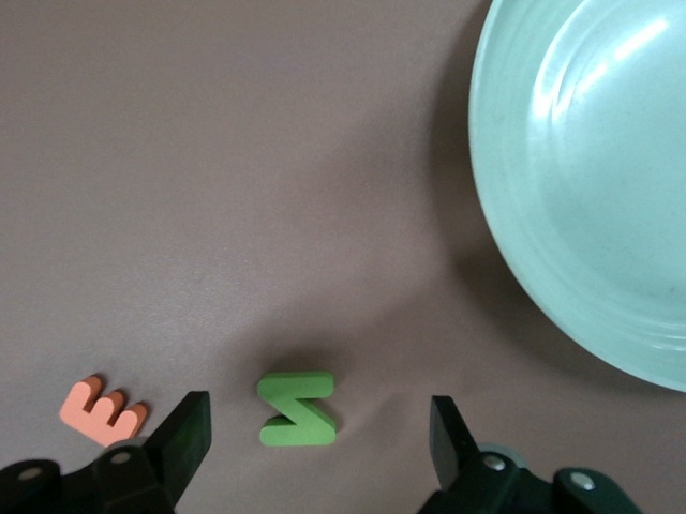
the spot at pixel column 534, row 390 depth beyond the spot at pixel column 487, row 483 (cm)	7.8
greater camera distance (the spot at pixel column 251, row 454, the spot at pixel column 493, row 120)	spot at pixel column 251, row 454
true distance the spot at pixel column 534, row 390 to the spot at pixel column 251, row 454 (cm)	12.6
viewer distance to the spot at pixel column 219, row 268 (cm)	17.7
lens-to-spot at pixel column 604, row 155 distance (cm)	16.5
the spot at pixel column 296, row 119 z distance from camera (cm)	17.2
